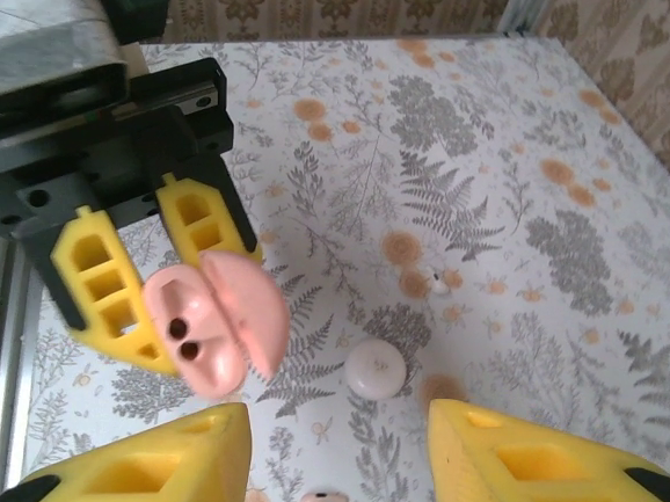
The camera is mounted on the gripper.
Prompt: Which is the more faraway one, the white round disc near (374, 368) or the surface at (220, 320)? Tell me briefly.
Response: I'd go with the white round disc near (374, 368).

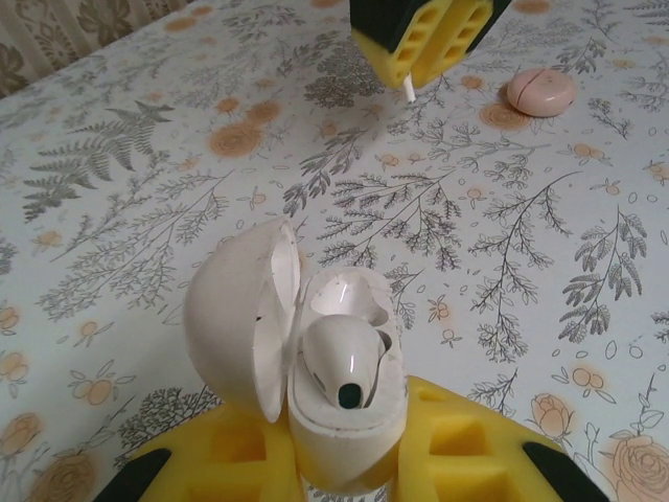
Prompt: Which is the more faraway one, the pinkish round disc near (540, 91) or the surface at (89, 398)? Tell me briefly.
Response: I'd go with the pinkish round disc near (540, 91).

